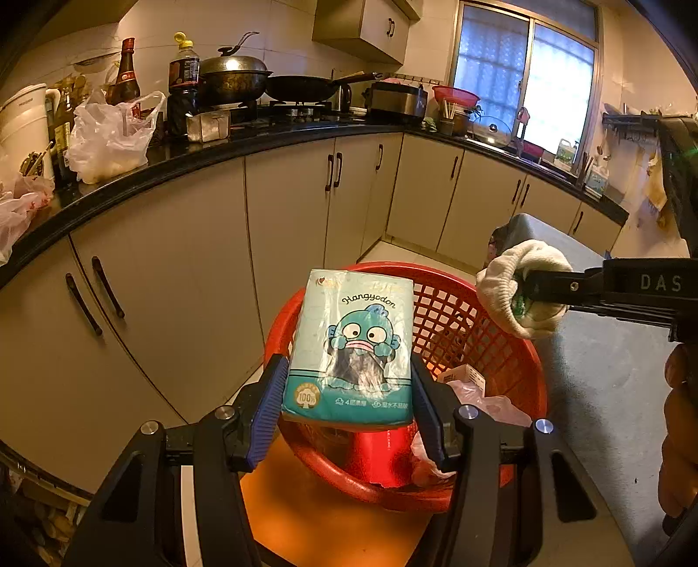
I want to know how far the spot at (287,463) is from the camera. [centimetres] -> 25.1 centimetres
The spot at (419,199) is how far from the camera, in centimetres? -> 149.1 centimetres
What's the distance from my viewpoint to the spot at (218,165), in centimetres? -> 44.5 centimetres
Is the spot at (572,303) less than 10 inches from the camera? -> yes
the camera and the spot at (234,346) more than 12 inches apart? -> yes
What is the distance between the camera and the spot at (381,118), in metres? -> 1.303 metres
